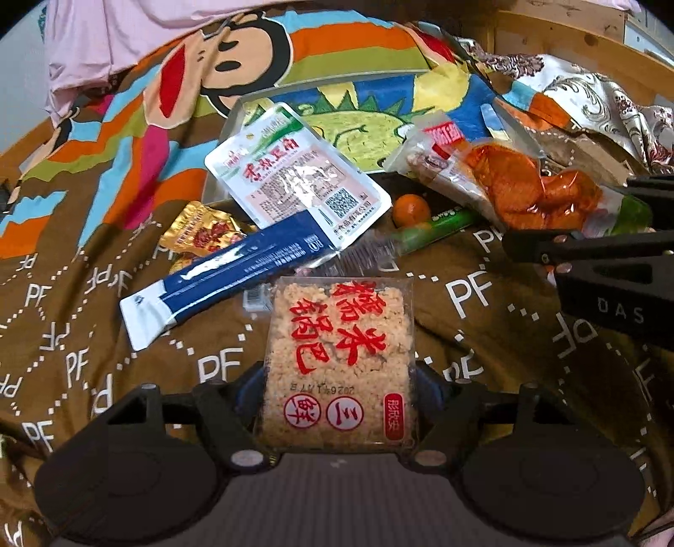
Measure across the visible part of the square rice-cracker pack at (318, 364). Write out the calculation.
Physical span ≈ 6.5 cm
Endpoints: (265, 363), (413, 366)
Apparent span = √((413 − 265)² + (366 − 363)²) = 148 px
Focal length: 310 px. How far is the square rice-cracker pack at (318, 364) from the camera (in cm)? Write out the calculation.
Depth = focal length × physical span ÷ apparent span = 310 × 6.5 ÷ 148 = 13.6 cm
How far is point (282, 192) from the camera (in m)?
0.253
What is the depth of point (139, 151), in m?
0.320
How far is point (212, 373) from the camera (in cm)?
18.1
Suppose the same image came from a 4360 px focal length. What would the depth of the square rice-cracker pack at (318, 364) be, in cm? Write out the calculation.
Depth = focal length × physical span ÷ apparent span = 4360 × 6.5 ÷ 148 = 191.5 cm
